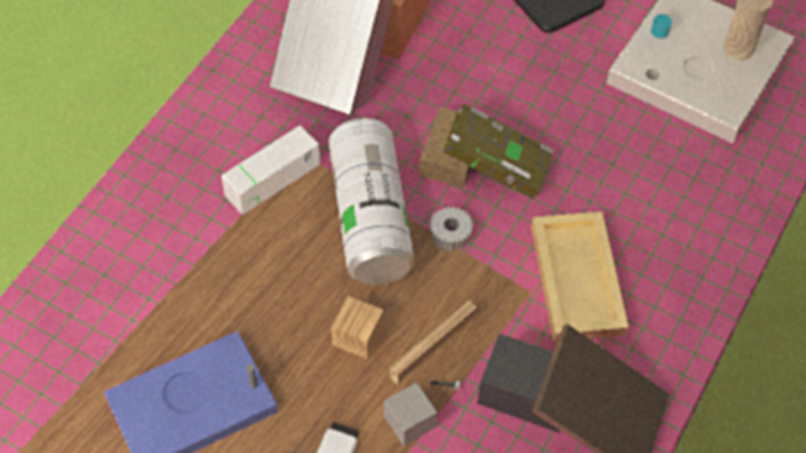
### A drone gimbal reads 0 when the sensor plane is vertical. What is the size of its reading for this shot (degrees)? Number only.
57

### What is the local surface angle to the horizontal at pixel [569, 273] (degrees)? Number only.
0

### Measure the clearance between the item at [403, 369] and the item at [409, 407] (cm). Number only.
1.8

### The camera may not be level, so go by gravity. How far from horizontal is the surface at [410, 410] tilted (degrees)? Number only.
0

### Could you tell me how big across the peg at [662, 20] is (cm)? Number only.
1.7

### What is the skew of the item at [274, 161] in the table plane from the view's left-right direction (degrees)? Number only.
40

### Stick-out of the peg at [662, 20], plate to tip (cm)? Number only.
1.5

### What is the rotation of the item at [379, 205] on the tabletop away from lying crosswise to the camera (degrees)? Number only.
82

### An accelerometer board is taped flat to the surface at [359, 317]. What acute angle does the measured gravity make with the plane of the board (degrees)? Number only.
90

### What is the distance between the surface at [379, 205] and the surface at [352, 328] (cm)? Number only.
10.2

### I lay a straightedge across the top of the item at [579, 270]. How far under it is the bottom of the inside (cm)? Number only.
0.8

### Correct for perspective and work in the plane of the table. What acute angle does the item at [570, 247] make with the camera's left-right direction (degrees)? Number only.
84

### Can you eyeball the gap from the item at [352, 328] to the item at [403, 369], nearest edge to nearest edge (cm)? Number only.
2.4

